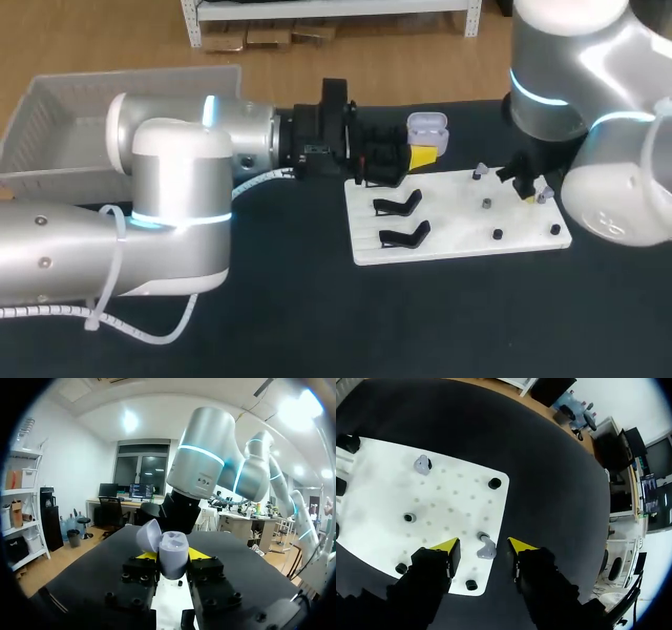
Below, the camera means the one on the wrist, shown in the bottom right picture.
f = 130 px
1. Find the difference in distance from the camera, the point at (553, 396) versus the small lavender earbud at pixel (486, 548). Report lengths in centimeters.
112.9 centimeters
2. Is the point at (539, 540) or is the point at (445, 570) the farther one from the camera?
the point at (539, 540)
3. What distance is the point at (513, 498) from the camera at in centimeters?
16.7 centimeters
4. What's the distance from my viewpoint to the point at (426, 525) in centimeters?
11.6 centimeters
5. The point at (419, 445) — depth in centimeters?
12.3 centimeters
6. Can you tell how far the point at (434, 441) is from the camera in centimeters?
13.1 centimeters
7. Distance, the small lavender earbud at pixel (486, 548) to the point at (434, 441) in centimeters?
14.0 centimeters
